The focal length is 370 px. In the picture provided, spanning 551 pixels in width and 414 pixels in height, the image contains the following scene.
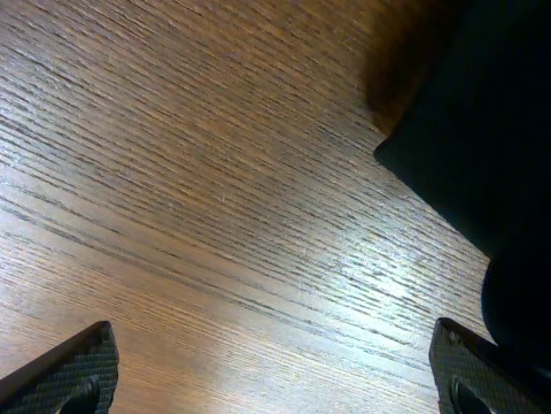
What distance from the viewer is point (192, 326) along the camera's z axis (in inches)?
5.78

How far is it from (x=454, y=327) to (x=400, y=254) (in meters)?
0.035

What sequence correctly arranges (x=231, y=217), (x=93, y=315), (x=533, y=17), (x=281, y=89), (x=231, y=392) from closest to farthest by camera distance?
(x=533, y=17) < (x=281, y=89) < (x=231, y=217) < (x=93, y=315) < (x=231, y=392)

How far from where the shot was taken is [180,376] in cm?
17.0

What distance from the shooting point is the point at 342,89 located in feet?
0.291

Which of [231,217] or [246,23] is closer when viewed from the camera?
[246,23]

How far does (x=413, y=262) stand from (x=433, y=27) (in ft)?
0.229

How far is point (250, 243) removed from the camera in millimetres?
119

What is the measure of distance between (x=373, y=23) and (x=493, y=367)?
7.3 centimetres

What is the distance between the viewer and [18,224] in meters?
0.122

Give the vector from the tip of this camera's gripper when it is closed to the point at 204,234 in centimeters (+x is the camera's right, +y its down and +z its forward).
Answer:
(-2.2, -2.5, 2.3)

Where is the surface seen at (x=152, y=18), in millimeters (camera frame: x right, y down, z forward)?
(-28, -42, 83)

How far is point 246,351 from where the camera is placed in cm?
15.4

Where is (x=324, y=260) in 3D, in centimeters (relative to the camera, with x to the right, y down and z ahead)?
(1.6, 1.7, 12.1)

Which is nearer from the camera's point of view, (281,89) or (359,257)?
(281,89)

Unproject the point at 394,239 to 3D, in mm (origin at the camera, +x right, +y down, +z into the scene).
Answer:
(36, 10, 114)

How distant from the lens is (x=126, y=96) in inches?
3.69

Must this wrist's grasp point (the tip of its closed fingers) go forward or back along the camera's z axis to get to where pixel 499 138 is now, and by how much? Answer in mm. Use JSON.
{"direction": "back", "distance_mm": 17}

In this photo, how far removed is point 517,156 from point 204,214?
82 mm

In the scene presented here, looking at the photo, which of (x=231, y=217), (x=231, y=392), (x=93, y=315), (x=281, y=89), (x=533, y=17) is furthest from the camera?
(x=231, y=392)

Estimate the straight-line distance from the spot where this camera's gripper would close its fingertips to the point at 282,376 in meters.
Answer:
0.080

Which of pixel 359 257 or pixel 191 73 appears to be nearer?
pixel 191 73

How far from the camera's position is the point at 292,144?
0.098 m

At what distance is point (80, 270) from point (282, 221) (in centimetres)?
7.7

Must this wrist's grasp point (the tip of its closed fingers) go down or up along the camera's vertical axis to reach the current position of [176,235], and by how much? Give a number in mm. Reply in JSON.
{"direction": "up", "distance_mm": 25}

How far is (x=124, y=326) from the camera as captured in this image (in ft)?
0.494

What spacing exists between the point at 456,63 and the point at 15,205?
5.10 inches
